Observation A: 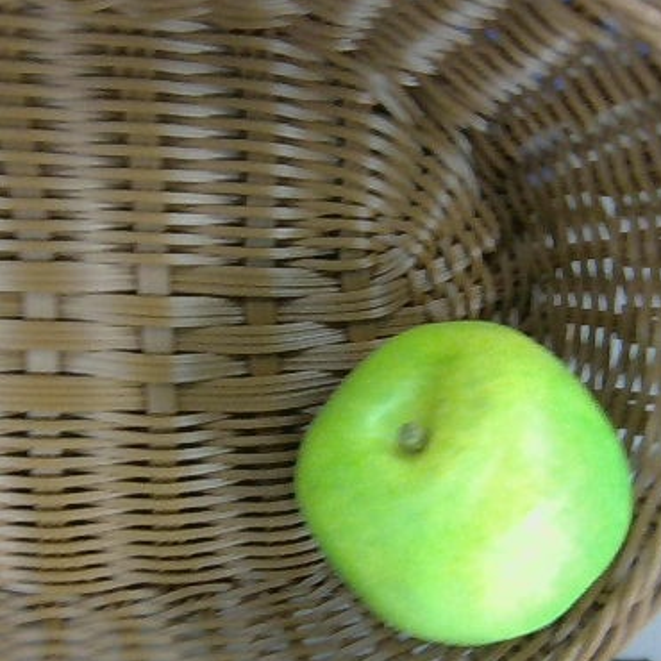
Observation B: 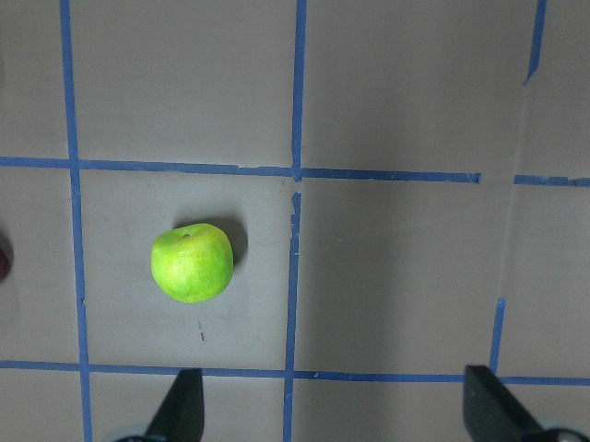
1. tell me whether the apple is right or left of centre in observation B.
Left.
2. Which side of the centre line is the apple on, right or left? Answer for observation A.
Right.
